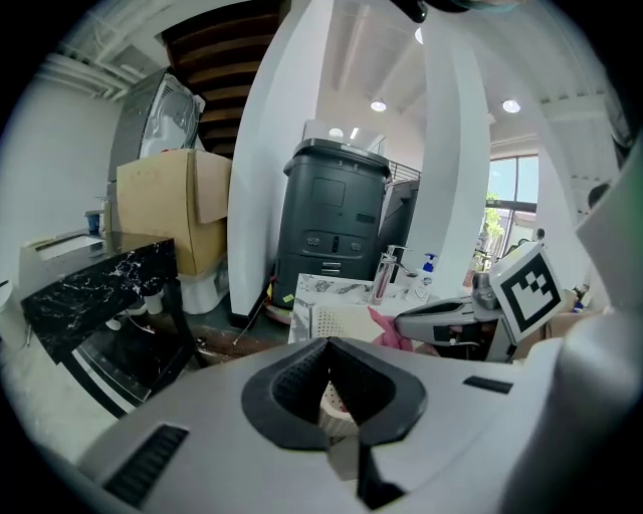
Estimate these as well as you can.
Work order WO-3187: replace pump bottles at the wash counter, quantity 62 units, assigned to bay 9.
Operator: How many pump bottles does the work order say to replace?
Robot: The work order says to replace 62 units.
Operator: what is distance of the spot at (269, 141) to the camera
Report lengths in millimeters.
Robot: ~639 mm
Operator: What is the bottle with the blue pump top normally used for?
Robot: Dispensing liquid, such as soap
Operator: Depth of the spot at (407, 267) from the viewer, in millimeters?
Robot: ~681 mm
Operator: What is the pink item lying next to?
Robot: The pink item is next to the white perforated basket on the marble-patterned counter.
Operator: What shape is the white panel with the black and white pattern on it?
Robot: The patterned panel is square.
Operator: The spot at (201, 187) — depth, in millimeters?
Robot: ~399 mm
Operator: Work out how far the bowed white column at (264, 201) is from the camera's viewpoint. Report lengths in millimeters.
Robot: ~785 mm
